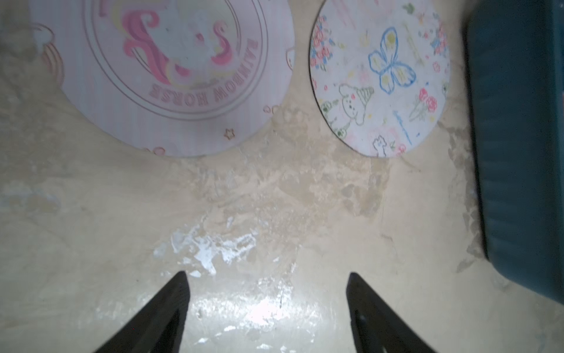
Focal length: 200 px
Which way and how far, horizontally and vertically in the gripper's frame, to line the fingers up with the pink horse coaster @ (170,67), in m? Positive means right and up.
(-0.076, 0.087)

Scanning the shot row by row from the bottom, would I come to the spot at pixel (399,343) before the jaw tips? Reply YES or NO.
YES

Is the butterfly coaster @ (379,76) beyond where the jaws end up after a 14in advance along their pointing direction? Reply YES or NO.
NO

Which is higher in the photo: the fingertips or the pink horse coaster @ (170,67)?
the pink horse coaster @ (170,67)

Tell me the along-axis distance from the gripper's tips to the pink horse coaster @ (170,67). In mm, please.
96

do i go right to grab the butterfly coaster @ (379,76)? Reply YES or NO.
YES

